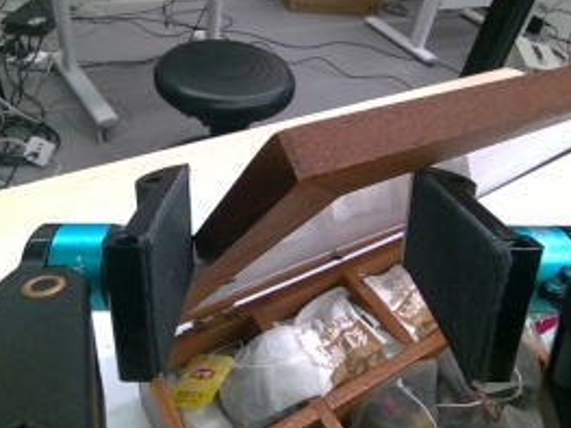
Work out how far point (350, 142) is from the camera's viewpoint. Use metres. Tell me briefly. The depth at point (350, 142) is 0.08 meters.
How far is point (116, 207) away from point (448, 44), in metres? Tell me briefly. Point (116, 207) and point (448, 44) are 2.55 meters apart.
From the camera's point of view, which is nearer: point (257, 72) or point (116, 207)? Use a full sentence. Of point (257, 72) and point (116, 207), the shallower in depth is point (116, 207).
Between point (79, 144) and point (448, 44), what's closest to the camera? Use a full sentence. Looking at point (79, 144) and point (448, 44), what sits nearer the lens is point (79, 144).
